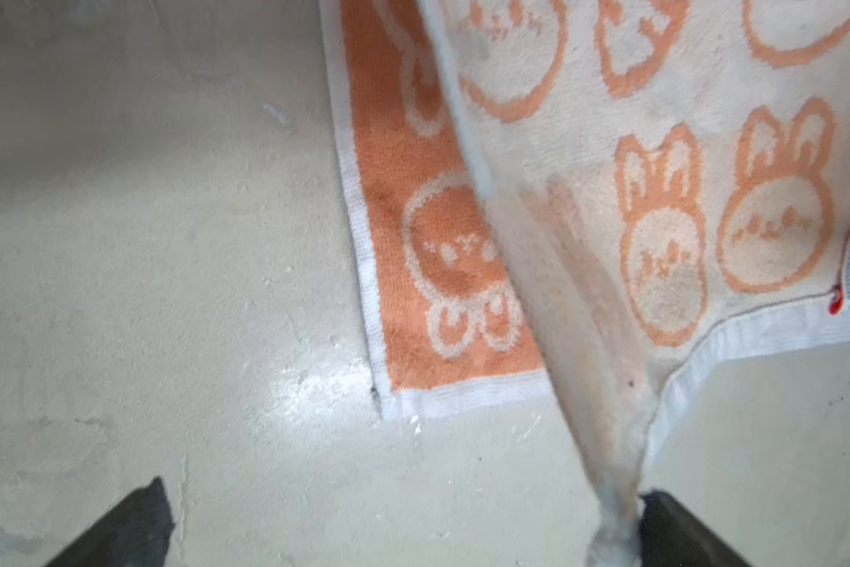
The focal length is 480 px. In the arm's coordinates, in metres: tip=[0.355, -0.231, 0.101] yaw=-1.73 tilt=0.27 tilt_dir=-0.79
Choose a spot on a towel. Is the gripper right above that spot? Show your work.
Towel: at (728, 20)
Spot straight below the gripper: (359, 336)
Error right in the image: about 0.123 m
Error up in the image: about 0.101 m
Image right, in the arm's axes = (cos(yaw), sin(yaw)) = (cos(-1.73), sin(-1.73)) = (-0.159, -0.987)
Image up, in the arm's axes = (-sin(yaw), cos(yaw)) = (0.987, -0.159)
Move = error right * image right + error up * image up = 0.123 * (-0.159, -0.987) + 0.101 * (0.987, -0.159) = (0.080, -0.137) m
Target = tip + move = (0.355, -0.231) + (0.080, -0.137) = (0.435, -0.368) m
Length of the move = sqrt(0.080^2 + (-0.137)^2) = 0.159 m
Lined up (within 0.02 m)? 0.159 >= 0.02, so no
